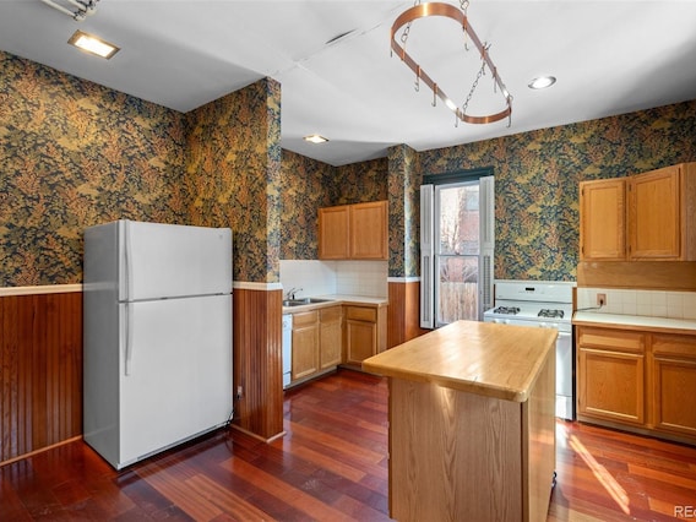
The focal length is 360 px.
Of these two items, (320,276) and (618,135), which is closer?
(618,135)

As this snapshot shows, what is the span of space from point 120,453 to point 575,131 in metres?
4.56

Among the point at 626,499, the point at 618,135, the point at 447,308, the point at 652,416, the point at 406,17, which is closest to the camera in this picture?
the point at 406,17

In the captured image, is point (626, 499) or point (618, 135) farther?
point (618, 135)

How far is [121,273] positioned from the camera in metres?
2.36

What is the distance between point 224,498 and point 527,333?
1952 millimetres

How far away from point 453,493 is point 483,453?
0.23 metres

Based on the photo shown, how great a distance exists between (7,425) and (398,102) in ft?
12.0

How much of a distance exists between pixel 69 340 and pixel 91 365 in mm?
273

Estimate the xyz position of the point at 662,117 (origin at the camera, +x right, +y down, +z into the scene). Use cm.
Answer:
(276, -127, 307)

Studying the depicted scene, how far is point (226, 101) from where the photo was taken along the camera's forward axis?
9.95ft

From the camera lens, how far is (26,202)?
2545 millimetres

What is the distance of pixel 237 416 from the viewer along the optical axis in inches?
116

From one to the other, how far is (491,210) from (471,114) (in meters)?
1.10

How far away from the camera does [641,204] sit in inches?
114

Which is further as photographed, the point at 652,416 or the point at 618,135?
the point at 618,135

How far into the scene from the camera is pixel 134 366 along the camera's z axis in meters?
2.39

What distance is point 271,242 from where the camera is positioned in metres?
2.77

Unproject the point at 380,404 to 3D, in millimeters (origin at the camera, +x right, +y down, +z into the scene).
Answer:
(305, 1331, 3329)

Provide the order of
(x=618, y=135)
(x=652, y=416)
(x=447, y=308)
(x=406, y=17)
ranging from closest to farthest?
1. (x=406, y=17)
2. (x=652, y=416)
3. (x=618, y=135)
4. (x=447, y=308)

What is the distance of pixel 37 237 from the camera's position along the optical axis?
102 inches

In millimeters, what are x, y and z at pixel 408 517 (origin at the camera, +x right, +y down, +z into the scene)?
(273, 1146, 1602)

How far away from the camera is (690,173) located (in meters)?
2.60
